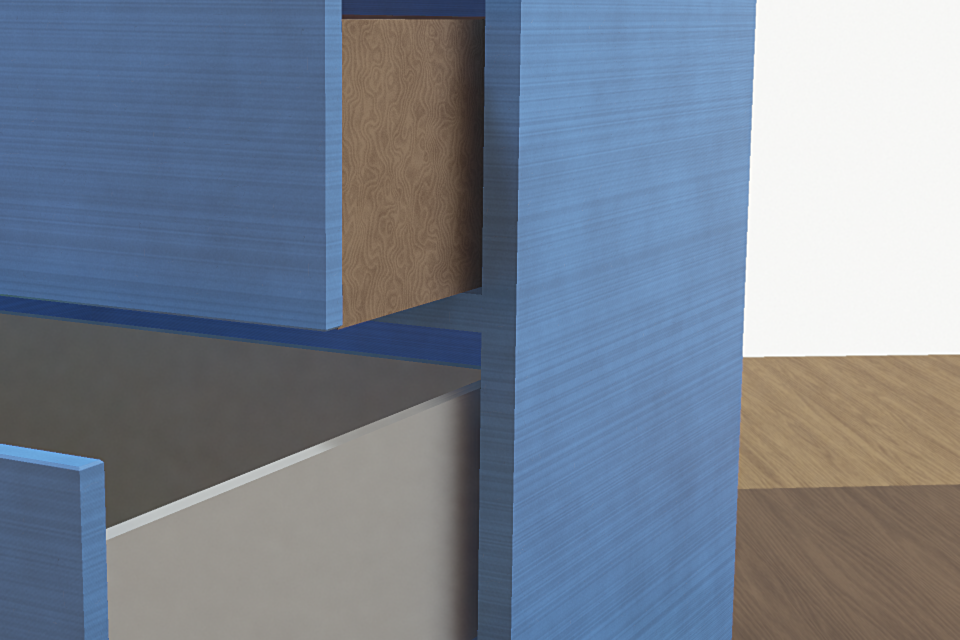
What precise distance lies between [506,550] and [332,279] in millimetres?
178

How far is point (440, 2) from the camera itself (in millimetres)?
1118

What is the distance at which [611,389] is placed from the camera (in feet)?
2.881

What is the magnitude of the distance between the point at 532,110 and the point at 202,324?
534 millimetres

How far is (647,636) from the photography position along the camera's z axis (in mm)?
957

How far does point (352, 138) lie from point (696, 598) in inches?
17.65

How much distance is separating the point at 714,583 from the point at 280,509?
1.486 feet

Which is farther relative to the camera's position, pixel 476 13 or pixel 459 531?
pixel 476 13

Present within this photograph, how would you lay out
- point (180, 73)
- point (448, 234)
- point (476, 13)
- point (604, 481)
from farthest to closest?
point (476, 13), point (604, 481), point (448, 234), point (180, 73)

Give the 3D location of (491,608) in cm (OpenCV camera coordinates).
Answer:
(0.5, 13.2, 80.0)

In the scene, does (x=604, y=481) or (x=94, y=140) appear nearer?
(x=94, y=140)

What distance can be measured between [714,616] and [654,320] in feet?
0.756

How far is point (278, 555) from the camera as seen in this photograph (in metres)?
0.667

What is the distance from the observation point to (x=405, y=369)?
2.848 ft

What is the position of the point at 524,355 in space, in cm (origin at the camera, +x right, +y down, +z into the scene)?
(2.0, 1.6, 78.2)

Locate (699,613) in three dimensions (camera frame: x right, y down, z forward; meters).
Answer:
(0.130, 0.173, 1.033)

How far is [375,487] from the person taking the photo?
72.9cm

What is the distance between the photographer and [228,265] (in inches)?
27.38

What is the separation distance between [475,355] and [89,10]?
1.601ft

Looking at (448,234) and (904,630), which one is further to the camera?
(904,630)

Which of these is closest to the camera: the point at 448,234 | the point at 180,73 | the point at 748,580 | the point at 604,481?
the point at 180,73

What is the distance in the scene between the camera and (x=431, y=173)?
29.42 inches

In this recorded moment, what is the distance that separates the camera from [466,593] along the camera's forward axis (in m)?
0.815
